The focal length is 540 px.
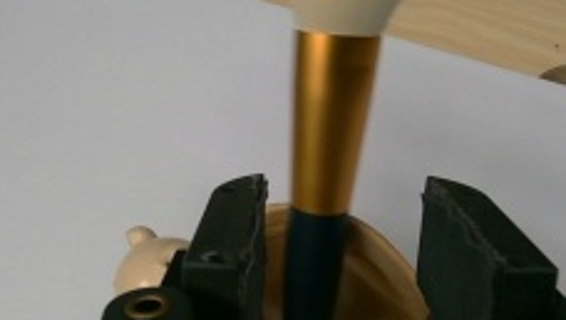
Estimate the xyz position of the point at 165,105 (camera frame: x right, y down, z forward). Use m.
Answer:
(-0.068, -0.031, 0.313)

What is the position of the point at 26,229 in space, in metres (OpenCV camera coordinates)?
(-0.137, 0.037, 0.287)

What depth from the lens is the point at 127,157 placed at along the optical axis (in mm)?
297

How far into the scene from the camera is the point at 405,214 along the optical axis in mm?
240

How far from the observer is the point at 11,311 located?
0.856 feet

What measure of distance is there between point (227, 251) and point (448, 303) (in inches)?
1.56

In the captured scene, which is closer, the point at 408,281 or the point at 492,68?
the point at 408,281

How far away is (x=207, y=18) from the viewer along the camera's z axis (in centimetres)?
35.0

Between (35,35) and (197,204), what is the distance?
210mm

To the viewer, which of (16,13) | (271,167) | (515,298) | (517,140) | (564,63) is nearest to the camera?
(515,298)

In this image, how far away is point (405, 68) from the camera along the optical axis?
11.30 inches

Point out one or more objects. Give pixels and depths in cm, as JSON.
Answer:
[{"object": "makeup brush", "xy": [321, 254], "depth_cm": 10.9}]

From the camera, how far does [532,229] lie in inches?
8.65

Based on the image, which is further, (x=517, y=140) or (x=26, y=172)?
(x=26, y=172)

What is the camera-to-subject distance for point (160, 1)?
14.69 inches

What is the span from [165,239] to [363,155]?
0.142m

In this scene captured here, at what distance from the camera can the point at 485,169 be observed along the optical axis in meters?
0.242

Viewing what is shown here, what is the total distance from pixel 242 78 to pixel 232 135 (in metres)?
0.041
